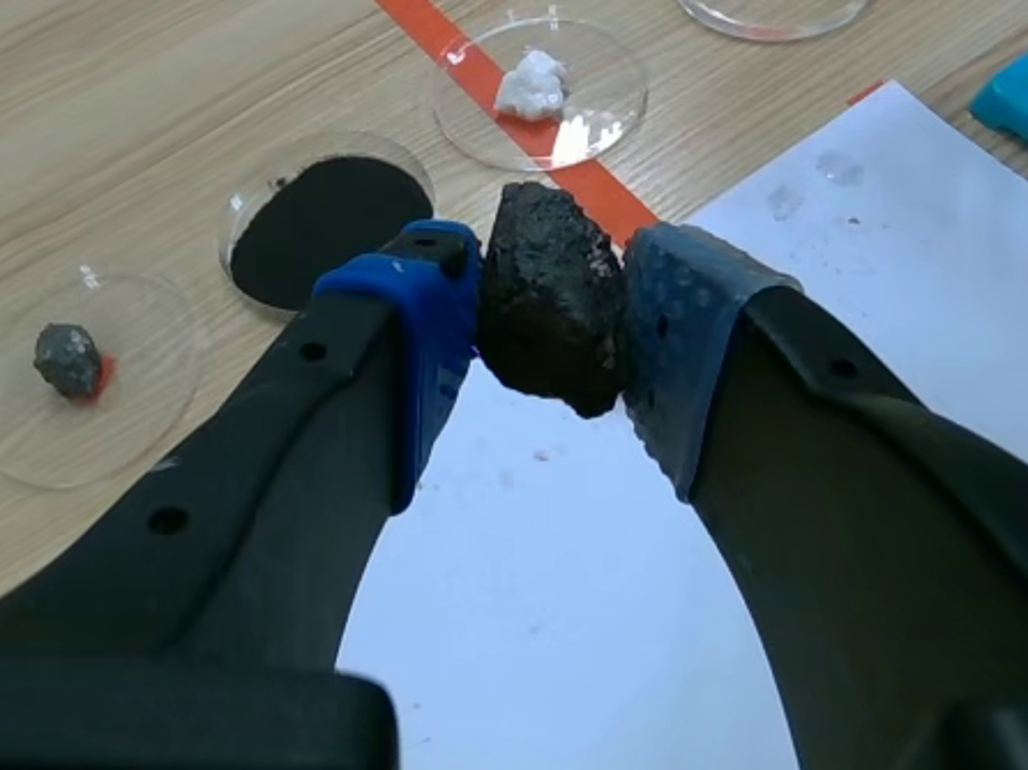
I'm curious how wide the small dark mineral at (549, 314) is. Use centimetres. About 2.2cm.
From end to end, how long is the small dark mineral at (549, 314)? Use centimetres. About 3.5cm.
